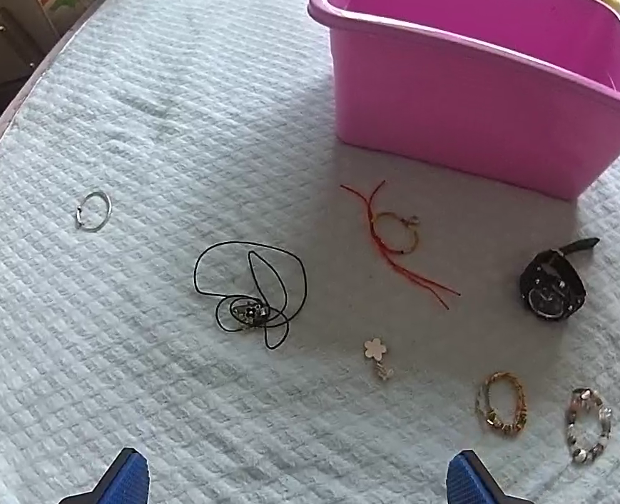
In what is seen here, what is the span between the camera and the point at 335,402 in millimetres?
352

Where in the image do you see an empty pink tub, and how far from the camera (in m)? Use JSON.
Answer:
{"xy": [486, 68], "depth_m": 0.330}

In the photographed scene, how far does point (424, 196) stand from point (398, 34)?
18.9cm

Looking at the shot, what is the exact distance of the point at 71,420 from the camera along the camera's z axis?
339mm

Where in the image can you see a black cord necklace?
(250, 291)

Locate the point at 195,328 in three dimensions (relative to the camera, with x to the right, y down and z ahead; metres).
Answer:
(-0.105, 0.068, 0.385)

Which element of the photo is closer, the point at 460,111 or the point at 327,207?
the point at 460,111

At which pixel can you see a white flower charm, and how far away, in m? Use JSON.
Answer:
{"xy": [377, 353], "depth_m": 0.370}

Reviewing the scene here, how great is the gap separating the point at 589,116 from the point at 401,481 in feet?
1.212

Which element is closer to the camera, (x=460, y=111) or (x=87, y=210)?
(x=460, y=111)

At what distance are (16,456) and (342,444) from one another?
314 mm

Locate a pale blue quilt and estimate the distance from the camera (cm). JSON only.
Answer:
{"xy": [156, 403], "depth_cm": 35.1}

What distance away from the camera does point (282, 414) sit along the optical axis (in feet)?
1.135

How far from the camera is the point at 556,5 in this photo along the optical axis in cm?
43.5

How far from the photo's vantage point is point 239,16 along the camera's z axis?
64.0 centimetres

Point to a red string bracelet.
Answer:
[394, 227]

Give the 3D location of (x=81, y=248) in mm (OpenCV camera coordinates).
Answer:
(-247, -13, 433)

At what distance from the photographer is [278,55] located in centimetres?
58.2

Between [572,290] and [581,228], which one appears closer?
[572,290]

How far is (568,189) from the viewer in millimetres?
445

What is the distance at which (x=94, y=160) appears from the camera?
0.497 metres

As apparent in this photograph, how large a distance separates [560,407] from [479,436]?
93mm

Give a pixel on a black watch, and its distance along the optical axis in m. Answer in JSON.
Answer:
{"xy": [551, 286], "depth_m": 0.362}
